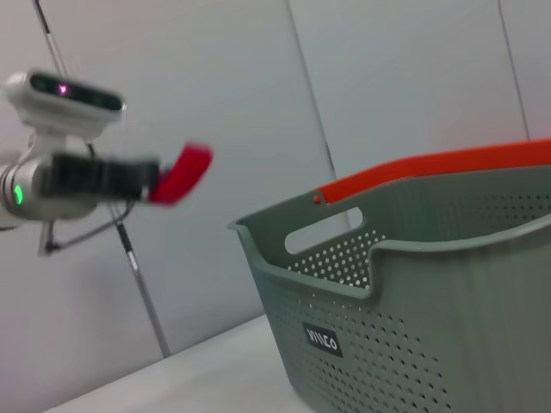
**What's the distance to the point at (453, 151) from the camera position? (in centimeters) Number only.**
57.9

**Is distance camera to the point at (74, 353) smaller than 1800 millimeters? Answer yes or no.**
Yes

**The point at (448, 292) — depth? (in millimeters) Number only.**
278

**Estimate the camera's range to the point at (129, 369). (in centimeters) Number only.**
77.0

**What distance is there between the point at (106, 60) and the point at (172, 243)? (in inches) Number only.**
10.9

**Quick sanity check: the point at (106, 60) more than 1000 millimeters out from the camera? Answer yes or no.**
No

